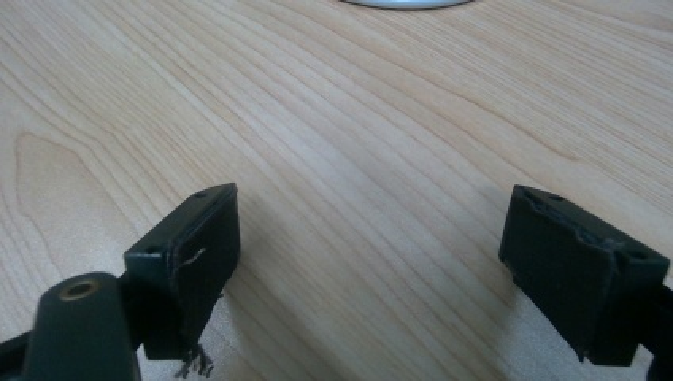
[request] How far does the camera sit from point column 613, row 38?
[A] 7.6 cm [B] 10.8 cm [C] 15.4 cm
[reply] C
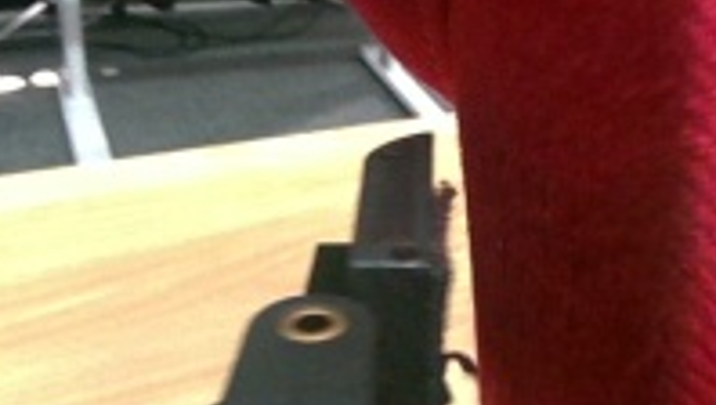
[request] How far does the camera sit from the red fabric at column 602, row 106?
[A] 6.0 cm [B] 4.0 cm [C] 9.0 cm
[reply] A
